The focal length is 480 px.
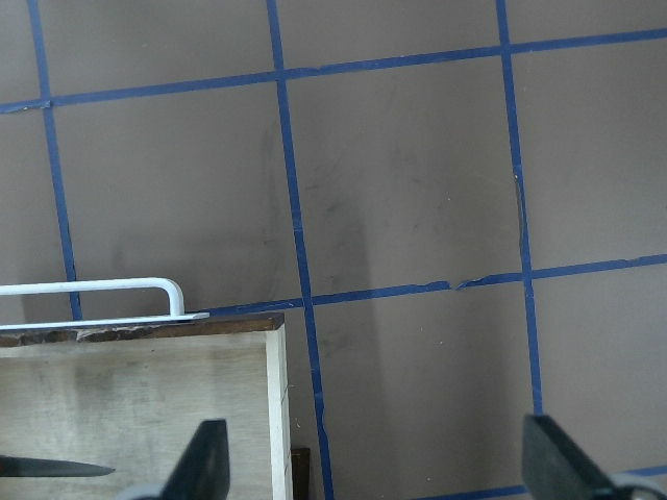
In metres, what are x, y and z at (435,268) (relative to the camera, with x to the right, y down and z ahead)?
(0.103, 0.023, 0.518)

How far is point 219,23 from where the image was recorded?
1.627 feet

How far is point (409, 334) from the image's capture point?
522 mm

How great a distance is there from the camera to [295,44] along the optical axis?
49.9 cm

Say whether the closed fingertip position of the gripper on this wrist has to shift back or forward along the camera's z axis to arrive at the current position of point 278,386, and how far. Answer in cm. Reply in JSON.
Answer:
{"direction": "forward", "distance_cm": 20.1}

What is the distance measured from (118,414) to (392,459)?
11.50 inches

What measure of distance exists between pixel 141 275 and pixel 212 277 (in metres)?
0.07

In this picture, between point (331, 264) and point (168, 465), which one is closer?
point (168, 465)

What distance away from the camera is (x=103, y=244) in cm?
50.8

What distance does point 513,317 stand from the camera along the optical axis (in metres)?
0.52

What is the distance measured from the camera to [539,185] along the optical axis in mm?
515

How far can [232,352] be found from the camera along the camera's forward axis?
0.40m

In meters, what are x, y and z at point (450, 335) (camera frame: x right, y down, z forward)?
(0.121, 0.097, 0.523)

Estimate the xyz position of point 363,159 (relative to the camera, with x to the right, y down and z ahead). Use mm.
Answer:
(25, -92, 508)

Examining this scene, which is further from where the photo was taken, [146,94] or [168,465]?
[146,94]

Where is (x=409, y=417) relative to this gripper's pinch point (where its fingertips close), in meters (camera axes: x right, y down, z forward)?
(0.065, 0.127, 0.368)

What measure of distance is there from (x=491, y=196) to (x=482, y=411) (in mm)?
236

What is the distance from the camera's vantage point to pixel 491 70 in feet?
1.66

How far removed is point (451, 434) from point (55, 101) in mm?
551

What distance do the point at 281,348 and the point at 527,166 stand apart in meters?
0.33

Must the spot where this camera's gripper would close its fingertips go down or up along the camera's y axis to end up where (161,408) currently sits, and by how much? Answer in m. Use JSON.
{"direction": "down", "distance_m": 0.073}

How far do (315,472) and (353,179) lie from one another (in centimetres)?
32.2

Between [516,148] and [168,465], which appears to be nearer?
[168,465]

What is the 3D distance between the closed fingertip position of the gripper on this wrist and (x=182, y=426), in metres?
0.29

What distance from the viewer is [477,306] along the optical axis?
52.2 centimetres
